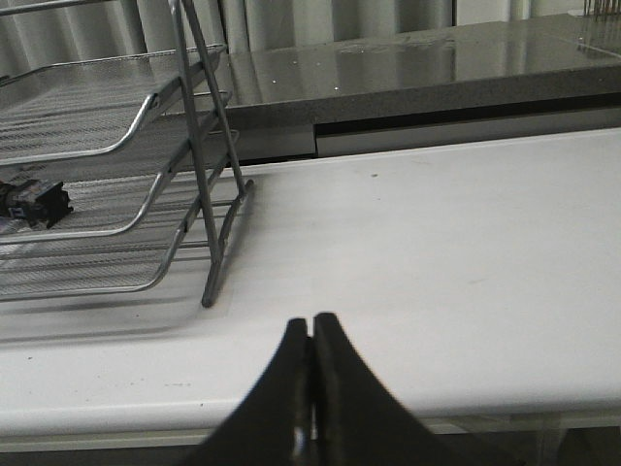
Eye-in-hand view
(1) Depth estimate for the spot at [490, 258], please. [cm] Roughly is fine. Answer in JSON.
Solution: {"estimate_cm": 46}
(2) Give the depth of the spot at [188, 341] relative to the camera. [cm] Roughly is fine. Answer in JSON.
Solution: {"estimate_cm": 41}
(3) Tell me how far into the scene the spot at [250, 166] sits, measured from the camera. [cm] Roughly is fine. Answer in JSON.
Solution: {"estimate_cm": 75}
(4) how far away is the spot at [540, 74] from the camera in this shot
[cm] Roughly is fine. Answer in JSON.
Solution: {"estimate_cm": 68}
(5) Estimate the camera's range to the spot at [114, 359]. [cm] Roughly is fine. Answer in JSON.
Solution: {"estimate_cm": 40}
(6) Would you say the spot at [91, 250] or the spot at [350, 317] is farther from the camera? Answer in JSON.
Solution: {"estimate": "spot at [91, 250]"}
